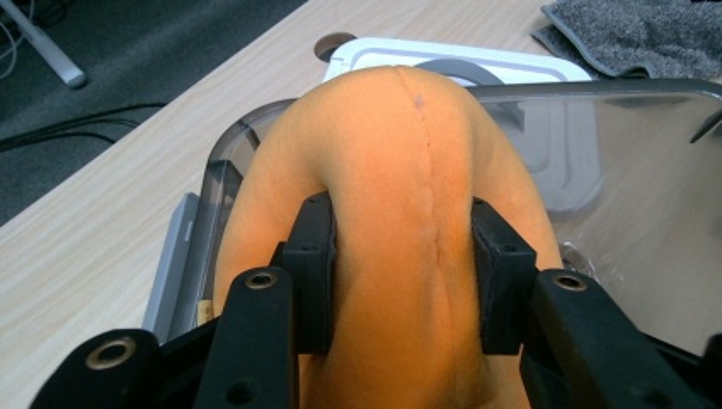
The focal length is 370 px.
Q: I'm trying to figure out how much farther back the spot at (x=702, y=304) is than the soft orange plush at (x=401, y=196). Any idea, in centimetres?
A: by 15.3 cm
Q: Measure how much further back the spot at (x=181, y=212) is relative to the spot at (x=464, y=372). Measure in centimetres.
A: By about 8.1 cm.
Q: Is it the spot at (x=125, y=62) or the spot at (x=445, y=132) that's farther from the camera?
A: the spot at (x=125, y=62)
